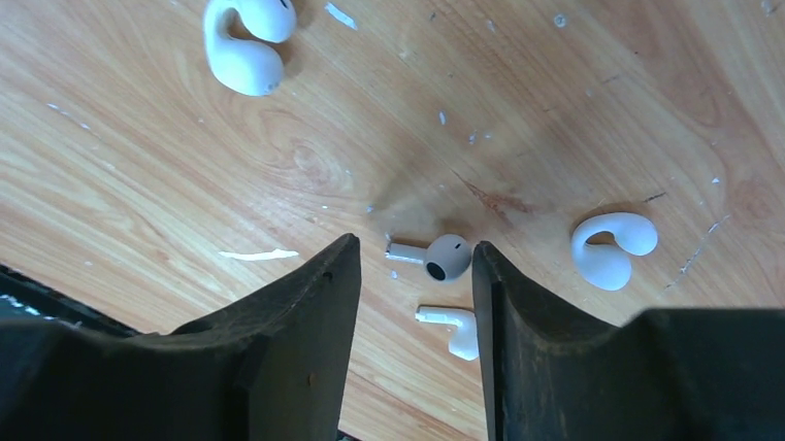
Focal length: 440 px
Please say if the earbud at column 244, row 60 is on the left or right of the tool.
left

Could you estimate how far the earbud at column 244, row 60 is from the camera (metres)?
0.11

